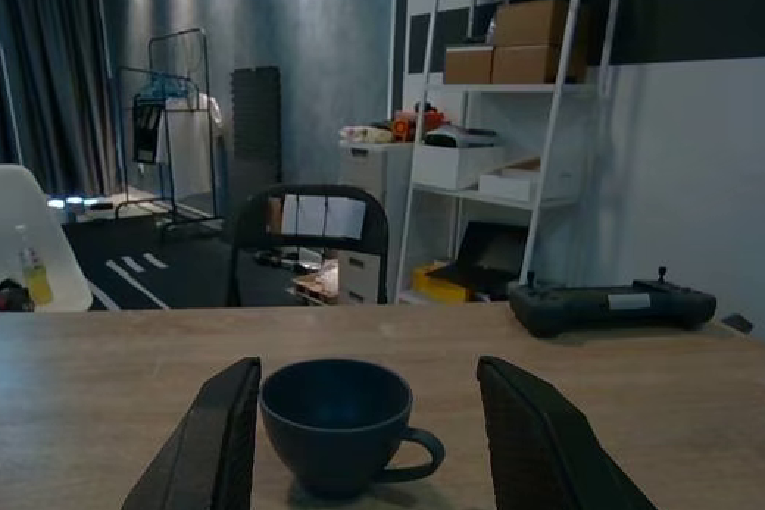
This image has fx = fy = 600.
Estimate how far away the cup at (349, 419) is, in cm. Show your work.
Real size ≈ 8.6 cm
Endpoints: (333, 359), (367, 487)
Size in the image = √((367 − 333)² + (487 − 359)²) = 132 px
Distance = focal length × real size / size in the image = 600 × 8.6 / 132 = 39.1 cm
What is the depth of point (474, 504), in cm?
36.5
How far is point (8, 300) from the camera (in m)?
1.407
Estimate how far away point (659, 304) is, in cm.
62.8
